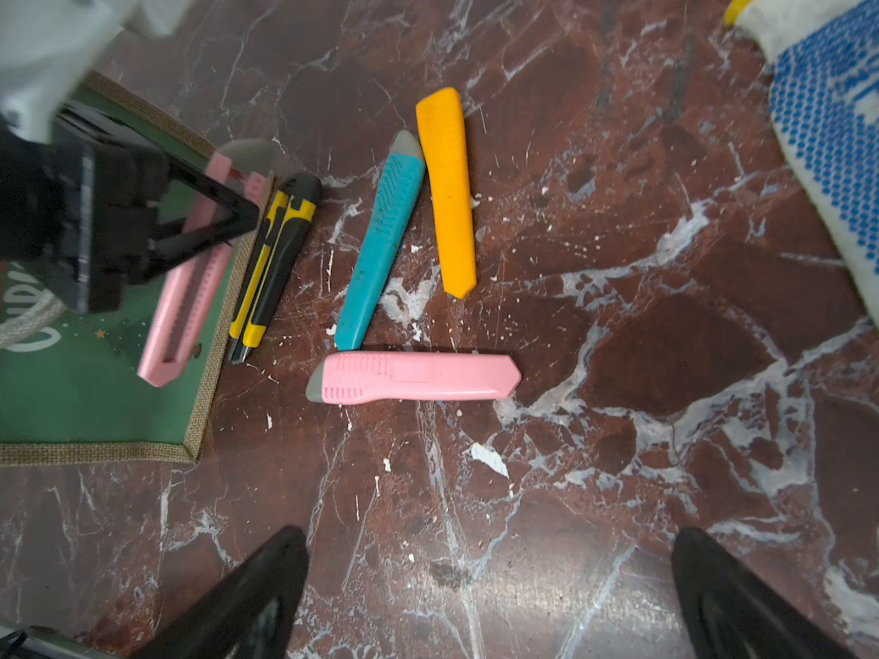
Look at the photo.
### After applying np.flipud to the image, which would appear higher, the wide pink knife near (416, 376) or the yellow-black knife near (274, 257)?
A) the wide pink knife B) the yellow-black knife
A

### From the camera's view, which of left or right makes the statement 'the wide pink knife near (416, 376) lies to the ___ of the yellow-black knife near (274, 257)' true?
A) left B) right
B

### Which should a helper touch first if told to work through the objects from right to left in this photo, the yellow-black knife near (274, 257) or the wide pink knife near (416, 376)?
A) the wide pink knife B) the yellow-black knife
A

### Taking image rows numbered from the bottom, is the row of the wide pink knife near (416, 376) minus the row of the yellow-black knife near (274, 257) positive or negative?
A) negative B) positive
A

